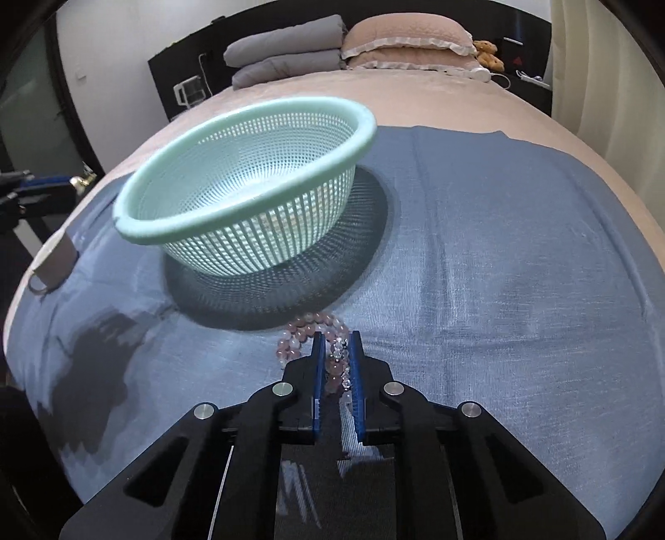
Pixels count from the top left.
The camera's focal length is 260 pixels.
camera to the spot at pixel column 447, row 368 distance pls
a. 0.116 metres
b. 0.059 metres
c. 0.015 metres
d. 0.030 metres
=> a.
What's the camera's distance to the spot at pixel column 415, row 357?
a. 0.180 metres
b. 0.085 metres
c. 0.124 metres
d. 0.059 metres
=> c.
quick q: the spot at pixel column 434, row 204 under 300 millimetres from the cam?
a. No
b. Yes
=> b.
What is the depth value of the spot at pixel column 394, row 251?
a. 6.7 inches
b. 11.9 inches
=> a.
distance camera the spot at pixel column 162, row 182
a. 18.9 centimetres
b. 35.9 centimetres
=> a.
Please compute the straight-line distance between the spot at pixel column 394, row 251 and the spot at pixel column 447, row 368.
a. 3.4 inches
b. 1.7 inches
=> a.
